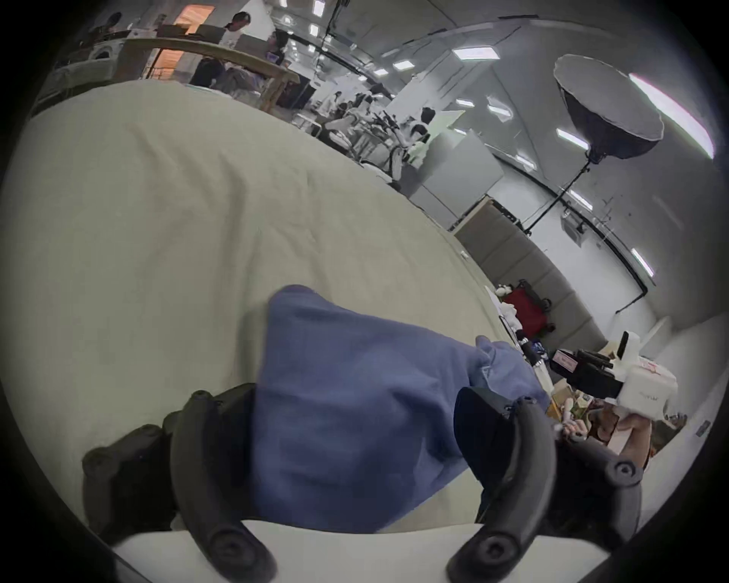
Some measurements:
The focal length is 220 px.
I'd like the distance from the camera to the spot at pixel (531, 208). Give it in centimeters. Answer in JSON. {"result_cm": 534.7}
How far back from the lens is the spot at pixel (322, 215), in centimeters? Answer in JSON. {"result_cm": 28.1}
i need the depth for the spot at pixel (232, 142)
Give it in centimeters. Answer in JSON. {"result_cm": 26.4}
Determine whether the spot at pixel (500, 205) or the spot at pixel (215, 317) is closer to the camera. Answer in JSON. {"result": "spot at pixel (215, 317)"}
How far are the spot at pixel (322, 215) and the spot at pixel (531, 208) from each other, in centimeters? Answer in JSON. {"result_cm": 791.5}
